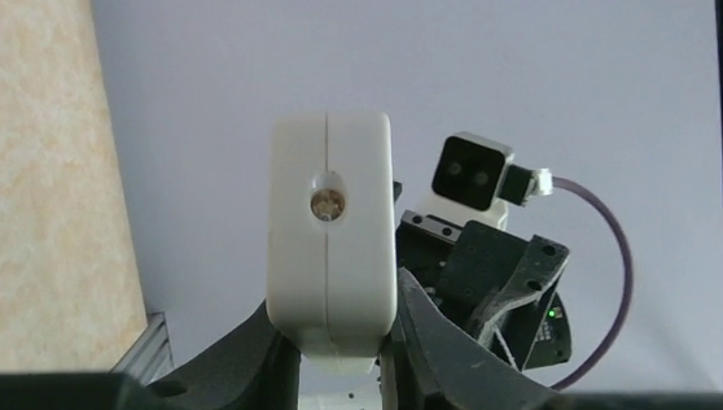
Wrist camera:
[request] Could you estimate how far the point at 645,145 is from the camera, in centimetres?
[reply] 91.4 centimetres
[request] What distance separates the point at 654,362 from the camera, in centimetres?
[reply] 97.3 centimetres
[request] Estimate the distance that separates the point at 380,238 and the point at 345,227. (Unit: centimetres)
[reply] 0.6 centimetres
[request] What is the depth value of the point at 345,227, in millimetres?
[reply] 88 millimetres
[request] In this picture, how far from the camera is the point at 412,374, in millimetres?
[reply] 93 millimetres
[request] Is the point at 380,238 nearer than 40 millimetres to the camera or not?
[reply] no
